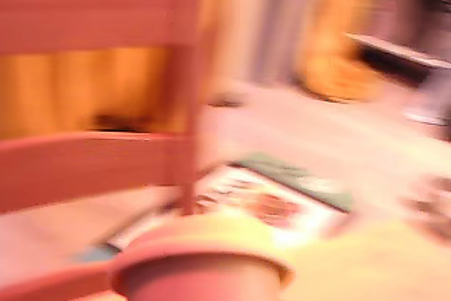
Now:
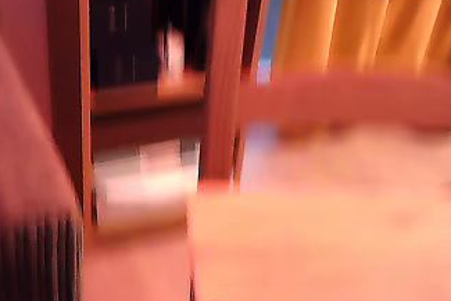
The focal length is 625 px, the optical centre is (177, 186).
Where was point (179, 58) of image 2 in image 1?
out of view
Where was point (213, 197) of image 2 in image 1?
out of view
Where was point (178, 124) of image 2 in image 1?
out of view
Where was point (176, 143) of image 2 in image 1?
out of view
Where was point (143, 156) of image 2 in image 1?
out of view
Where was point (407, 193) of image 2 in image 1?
out of view
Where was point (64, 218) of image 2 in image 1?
out of view
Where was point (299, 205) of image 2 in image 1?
out of view
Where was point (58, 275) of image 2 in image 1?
out of view
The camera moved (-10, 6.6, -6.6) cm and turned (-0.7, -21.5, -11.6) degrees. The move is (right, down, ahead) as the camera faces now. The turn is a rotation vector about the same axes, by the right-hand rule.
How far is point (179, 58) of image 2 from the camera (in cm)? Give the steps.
Match in image 1: out of view, so can't triangulate
Estimated depth ≈ 133.2 cm
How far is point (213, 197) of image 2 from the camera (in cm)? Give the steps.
Match in image 1: out of view, so can't triangulate
Estimated depth ≈ 43.7 cm
